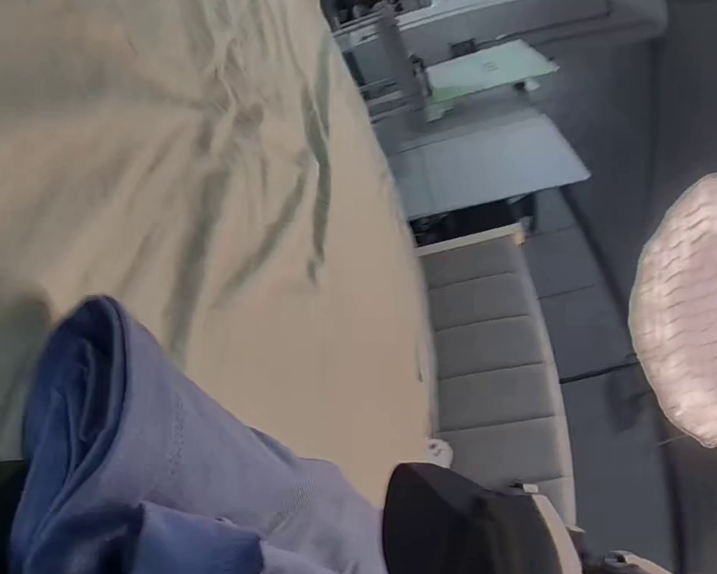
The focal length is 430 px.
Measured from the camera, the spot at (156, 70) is 0.23 metres away.
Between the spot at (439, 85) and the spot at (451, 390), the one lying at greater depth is the spot at (439, 85).
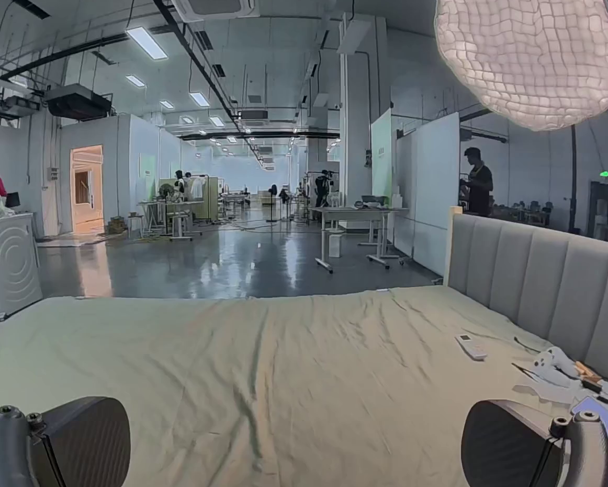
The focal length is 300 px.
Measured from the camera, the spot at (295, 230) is 6.44 metres away.
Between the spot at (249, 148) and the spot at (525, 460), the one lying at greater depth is the spot at (249, 148).
